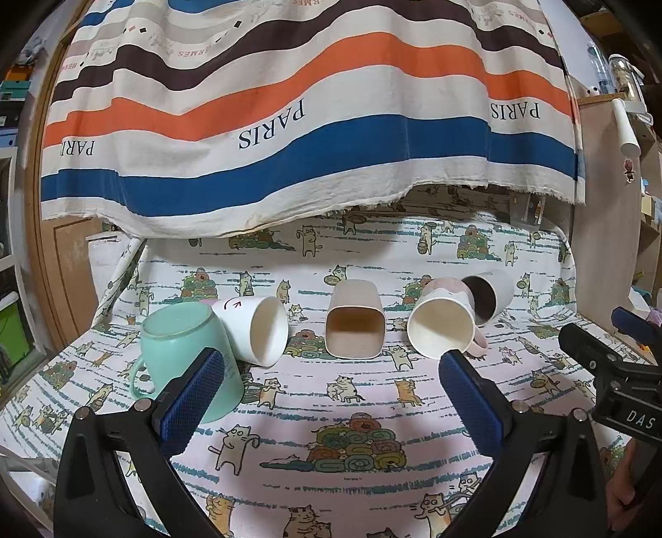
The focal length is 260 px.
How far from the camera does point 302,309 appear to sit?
0.40 metres

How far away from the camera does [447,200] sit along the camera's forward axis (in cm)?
53.6

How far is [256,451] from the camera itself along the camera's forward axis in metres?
0.15

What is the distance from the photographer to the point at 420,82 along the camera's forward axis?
302 mm

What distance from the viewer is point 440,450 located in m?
0.15

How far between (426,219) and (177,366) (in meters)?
0.41

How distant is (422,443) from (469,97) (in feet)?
1.47

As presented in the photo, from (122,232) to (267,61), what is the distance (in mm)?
415

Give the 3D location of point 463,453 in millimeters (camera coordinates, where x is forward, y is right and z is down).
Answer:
(143, 107, 146)

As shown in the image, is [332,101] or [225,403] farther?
[332,101]

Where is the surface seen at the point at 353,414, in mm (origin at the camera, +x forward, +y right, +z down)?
(200, 20, 129)

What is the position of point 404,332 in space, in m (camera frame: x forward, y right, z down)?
(0.342, 0.104, 0.089)

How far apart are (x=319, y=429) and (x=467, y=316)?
0.633 ft

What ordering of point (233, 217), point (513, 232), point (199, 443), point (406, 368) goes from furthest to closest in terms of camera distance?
point (513, 232)
point (233, 217)
point (406, 368)
point (199, 443)

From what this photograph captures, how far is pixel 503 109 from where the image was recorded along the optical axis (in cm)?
35.1

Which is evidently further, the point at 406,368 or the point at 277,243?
the point at 277,243

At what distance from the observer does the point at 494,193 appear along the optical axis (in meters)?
0.54

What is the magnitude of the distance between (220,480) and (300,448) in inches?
2.73

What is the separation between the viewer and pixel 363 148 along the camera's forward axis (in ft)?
0.91

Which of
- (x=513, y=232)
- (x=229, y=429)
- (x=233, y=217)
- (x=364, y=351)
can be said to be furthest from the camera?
(x=513, y=232)

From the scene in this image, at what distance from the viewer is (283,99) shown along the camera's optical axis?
31.6 cm

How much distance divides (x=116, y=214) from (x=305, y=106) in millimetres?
390

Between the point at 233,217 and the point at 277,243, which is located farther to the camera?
the point at 277,243
